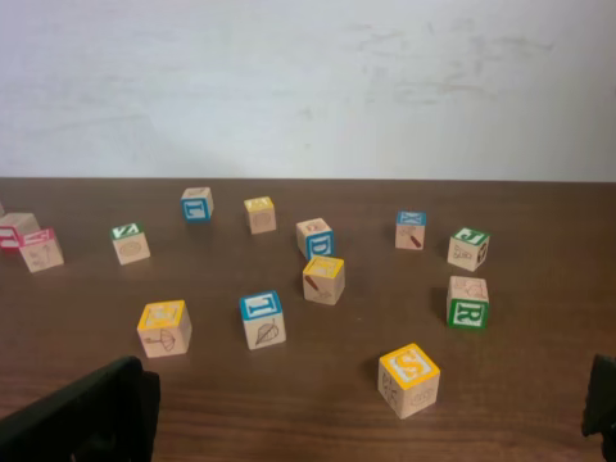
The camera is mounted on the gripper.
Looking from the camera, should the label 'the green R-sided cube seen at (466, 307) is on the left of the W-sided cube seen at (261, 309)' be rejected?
yes
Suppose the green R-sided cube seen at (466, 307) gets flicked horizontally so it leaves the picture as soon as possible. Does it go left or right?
right
